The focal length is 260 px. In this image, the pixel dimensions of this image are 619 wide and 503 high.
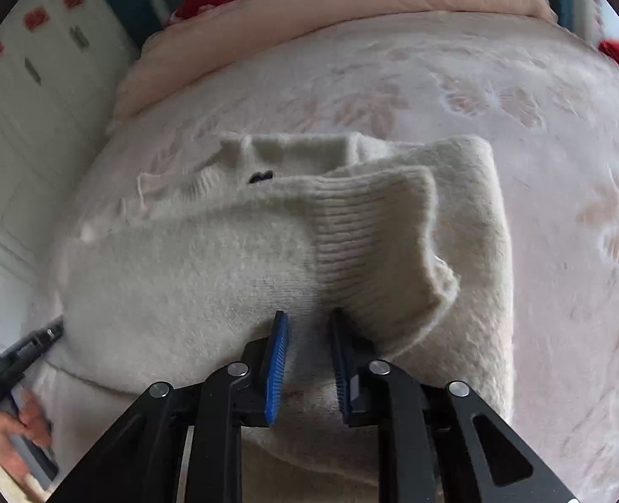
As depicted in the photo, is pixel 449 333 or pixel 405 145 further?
pixel 405 145

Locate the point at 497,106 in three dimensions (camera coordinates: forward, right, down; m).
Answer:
(0.168, 0.179, -0.138)

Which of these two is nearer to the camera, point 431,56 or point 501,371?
point 501,371

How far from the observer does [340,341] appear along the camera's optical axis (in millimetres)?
92

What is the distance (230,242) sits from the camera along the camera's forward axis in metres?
0.146

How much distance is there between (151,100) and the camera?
578 mm

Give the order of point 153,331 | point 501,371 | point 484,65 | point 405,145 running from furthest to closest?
point 484,65 > point 405,145 > point 153,331 > point 501,371

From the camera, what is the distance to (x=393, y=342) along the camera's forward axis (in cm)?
9.2

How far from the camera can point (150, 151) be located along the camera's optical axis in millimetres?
365

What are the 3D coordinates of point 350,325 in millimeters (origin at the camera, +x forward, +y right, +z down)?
(108, 18, 32)

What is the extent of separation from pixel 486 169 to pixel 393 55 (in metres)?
0.292

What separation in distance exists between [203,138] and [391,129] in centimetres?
24.1

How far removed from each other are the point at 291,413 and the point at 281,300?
0.178ft

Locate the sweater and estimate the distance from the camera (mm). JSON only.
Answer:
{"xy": [175, 267], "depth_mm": 154}

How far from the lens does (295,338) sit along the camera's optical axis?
11.4 cm

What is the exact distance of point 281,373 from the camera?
0.293ft

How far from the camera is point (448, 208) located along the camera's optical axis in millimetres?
108

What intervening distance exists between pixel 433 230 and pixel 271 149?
0.471ft
